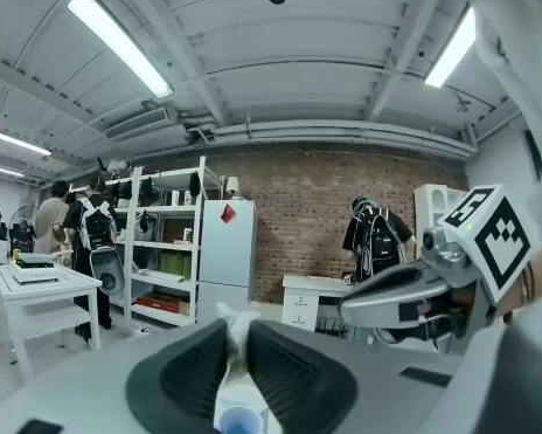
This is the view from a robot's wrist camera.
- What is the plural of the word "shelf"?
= Shelves
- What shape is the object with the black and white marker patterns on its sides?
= A cube
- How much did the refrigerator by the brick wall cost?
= The photo can't tell us what the refrigerator cost.
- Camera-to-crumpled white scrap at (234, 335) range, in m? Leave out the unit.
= 0.09
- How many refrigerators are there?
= One
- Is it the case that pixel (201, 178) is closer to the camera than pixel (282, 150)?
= Yes.
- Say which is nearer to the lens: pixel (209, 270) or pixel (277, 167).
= pixel (209, 270)
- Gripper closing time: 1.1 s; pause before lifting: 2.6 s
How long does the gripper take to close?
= The gripper takes 1.1 s to close.
